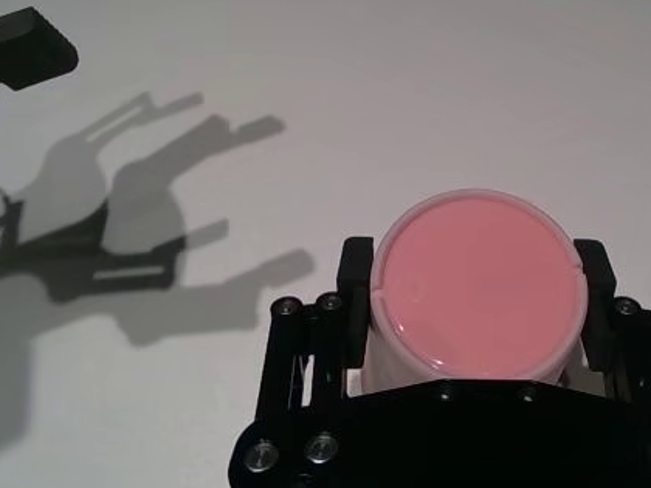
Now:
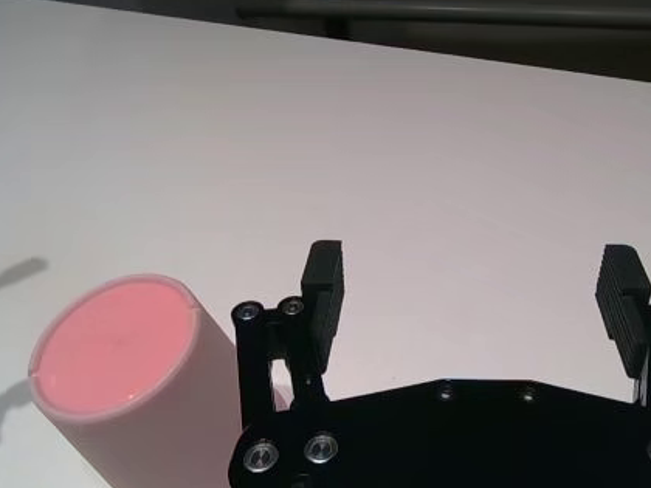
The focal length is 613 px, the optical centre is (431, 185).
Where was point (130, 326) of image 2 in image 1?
[476, 277]
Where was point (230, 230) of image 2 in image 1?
[488, 117]
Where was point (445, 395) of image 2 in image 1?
on the gripper
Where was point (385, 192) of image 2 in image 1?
out of view
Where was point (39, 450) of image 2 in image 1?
hidden
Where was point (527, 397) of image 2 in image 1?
on the gripper
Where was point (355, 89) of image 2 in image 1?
out of view
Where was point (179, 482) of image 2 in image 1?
hidden
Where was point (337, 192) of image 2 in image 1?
[616, 88]
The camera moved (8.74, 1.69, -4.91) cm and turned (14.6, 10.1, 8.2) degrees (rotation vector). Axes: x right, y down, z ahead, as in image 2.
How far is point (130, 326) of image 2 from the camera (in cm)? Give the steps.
Match in image 1: (476, 277)
Lens distortion: small
With the camera's turn undone = (476, 277) rotated by (-14.6, -10.1, -8.2) degrees = (392, 447)
Disparity in x = 392 − 130 = 262 px
Pixels from centre = 392 − 431 = -39 px
Depth = (focal length × move right − pixels from centre × move ahead) / disparity = (613 × 8.74 − (-39) × (-4.91)) / 262 = (5357.62 − 191.49) / 262 = 5166.13 / 262 = 19.7 cm
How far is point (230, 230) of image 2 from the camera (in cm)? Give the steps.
Match in image 1: (488, 117)
Lens distortion: small
With the camera's turn undone = (488, 117) rotated by (-14.6, -10.1, -8.2) degrees = (380, 274)
Disparity in x = 380 − 230 = 150 px
Pixels from centre = 380 − 431 = -51 px
Depth = (focal length × move right − pixels from centre × move ahead) / disparity = (613 × 8.74 − (-51) × (-4.91)) / 150 = (5357.62 − 250.41) / 150 = 5107.21 / 150 = 34.0 cm
